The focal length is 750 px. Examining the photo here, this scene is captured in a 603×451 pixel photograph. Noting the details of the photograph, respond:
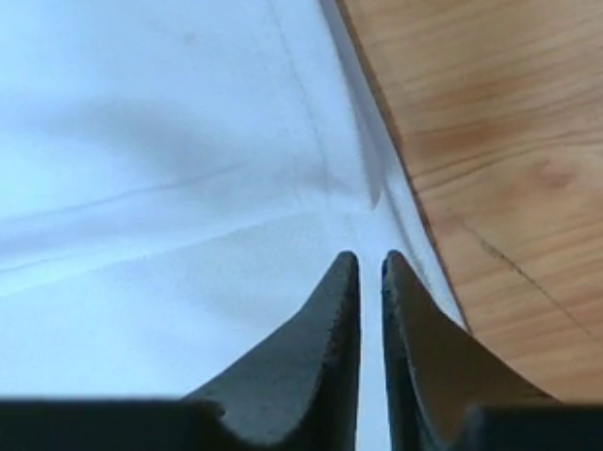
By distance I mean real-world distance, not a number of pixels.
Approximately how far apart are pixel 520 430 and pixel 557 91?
141 mm

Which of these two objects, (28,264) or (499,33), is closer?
(499,33)

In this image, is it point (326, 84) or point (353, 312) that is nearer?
point (353, 312)

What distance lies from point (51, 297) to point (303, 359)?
5.62 inches

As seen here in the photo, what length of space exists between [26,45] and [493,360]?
0.144 metres

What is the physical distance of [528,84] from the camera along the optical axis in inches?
6.39

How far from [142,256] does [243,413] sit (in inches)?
5.05

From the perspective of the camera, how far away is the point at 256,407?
7.8 centimetres

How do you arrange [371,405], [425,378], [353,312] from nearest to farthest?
[425,378] < [353,312] < [371,405]

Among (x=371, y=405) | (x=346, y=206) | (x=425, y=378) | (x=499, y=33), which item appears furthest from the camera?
(x=371, y=405)

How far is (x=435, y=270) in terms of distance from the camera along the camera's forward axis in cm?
18.6

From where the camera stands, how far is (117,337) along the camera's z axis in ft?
0.717

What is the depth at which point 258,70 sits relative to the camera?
175 millimetres

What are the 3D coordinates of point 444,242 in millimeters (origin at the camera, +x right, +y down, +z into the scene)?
(35, 4, 183)

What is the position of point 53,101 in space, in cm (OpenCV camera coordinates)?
(-6.0, -3.1, 18.9)

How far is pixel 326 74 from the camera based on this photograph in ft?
0.549

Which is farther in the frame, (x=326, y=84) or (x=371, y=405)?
(x=371, y=405)

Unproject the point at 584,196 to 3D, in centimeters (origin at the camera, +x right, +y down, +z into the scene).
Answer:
(6.6, -0.7, 17.0)

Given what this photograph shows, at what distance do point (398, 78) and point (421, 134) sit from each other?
0.047 feet

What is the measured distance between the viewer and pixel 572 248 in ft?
0.576

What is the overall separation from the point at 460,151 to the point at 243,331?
0.077 meters

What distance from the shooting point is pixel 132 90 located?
183 millimetres

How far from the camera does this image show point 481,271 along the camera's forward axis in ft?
0.603
